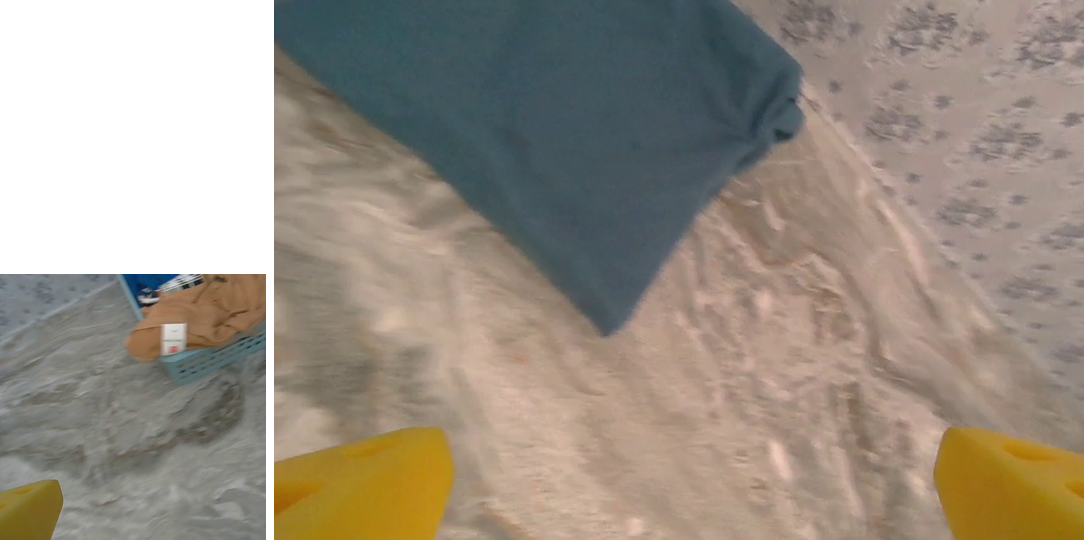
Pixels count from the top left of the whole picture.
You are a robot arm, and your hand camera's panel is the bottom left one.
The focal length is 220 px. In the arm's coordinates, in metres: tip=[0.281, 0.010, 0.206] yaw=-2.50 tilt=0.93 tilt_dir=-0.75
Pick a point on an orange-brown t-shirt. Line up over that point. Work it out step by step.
Orange-brown t-shirt: pixel (220, 312)
Spot straight below the gripper: (205, 506)
Offset right in the image: about 0.046 m
Offset up in the image: about 0.204 m
Image right, in the arm's axes = (cos(yaw), sin(yaw)) = (cos(-2.50), sin(-2.50)) = (-0.801, -0.598)
Image up, in the arm's axes = (-sin(yaw), cos(yaw)) = (0.598, -0.801)
Move = offset right * image right + offset up * image up = 0.046 * (-0.801, -0.598) + 0.204 * (0.598, -0.801) = (0.085, -0.191) m
Goal = tip + move = (0.281, 0.010) + (0.085, -0.191) = (0.366, -0.181) m
Length of the move = sqrt(0.085^2 + (-0.191)^2) = 0.209 m
Lined up already (within 0.02 m)? 0.209 >= 0.02, so no
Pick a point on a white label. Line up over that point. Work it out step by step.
White label: pixel (173, 339)
Spot straight below the gripper: (205, 506)
Offset right in the image: about -0.010 m
Offset up in the image: about 0.167 m
Image right, in the arm's axes = (cos(yaw), sin(yaw)) = (cos(-2.50), sin(-2.50)) = (-0.801, -0.598)
Image up, in the arm's axes = (-sin(yaw), cos(yaw)) = (0.598, -0.801)
Move = offset right * image right + offset up * image up = -0.010 * (-0.801, -0.598) + 0.167 * (0.598, -0.801) = (0.108, -0.128) m
Goal = tip + move = (0.281, 0.010) + (0.108, -0.128) = (0.389, -0.118) m
Length of the move = sqrt(0.108^2 + (-0.128)^2) = 0.167 m
Lined up already (within 0.02 m)? 0.167 >= 0.02, so no
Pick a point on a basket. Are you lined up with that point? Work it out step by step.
Basket: pixel (236, 349)
Spot straight below the gripper: (205, 506)
Offset right in the image: about 0.066 m
Offset up in the image: about 0.198 m
Image right, in the arm's axes = (cos(yaw), sin(yaw)) = (cos(-2.50), sin(-2.50)) = (-0.801, -0.598)
Image up, in the arm's axes = (-sin(yaw), cos(yaw)) = (0.598, -0.801)
Move = offset right * image right + offset up * image up = 0.066 * (-0.801, -0.598) + 0.198 * (0.598, -0.801) = (0.066, -0.198) m
Goal = tip + move = (0.281, 0.010) + (0.066, -0.198) = (0.347, -0.188) m
Length of the move = sqrt(0.066^2 + (-0.198)^2) = 0.209 m
Lined up (within 0.02 m)? 0.209 >= 0.02, so no
